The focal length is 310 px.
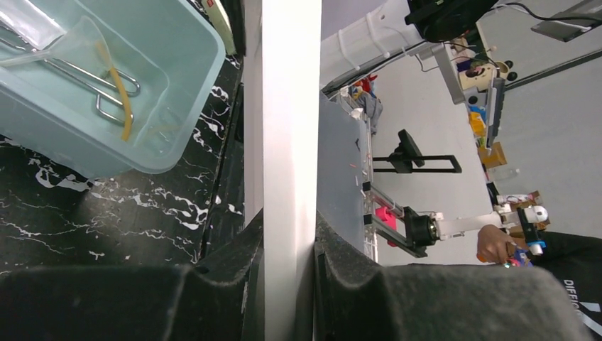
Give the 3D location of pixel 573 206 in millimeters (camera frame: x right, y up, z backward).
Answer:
(1872, -221, -2036)

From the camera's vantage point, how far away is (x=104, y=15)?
1.217 feet

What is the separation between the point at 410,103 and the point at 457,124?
44.7 cm

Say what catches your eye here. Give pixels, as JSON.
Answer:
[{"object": "clear plastic funnel", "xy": [81, 38]}]

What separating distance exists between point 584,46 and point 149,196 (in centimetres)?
323.1

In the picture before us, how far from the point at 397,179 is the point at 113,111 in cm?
239.8

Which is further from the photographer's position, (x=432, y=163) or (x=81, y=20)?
(x=432, y=163)

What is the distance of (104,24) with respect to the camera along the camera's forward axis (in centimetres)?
37.7

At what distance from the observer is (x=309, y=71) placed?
88mm

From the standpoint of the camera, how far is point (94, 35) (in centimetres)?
38.0

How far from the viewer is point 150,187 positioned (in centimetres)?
41.6

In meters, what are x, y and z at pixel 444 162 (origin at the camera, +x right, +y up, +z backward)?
(0.996, 0.075, -2.049)

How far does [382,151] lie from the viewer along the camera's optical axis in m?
2.688

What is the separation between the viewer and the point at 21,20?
33.9cm

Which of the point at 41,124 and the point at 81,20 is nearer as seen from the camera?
the point at 41,124

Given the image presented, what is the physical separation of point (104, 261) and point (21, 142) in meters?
0.151

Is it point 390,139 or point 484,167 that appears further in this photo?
point 390,139

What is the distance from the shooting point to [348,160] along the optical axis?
0.911 meters
